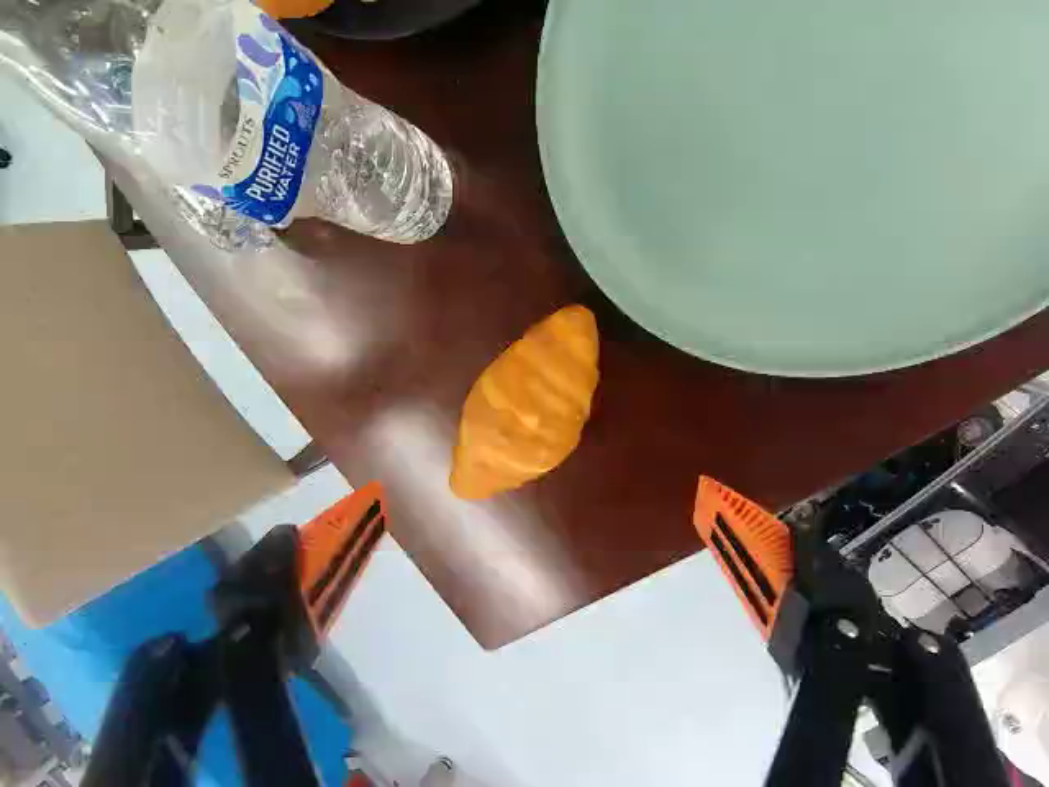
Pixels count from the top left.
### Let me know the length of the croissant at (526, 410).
5.1 inches

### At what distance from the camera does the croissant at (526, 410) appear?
8.1 inches

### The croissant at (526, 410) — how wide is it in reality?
2.6 inches

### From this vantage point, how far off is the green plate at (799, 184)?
6.8 inches

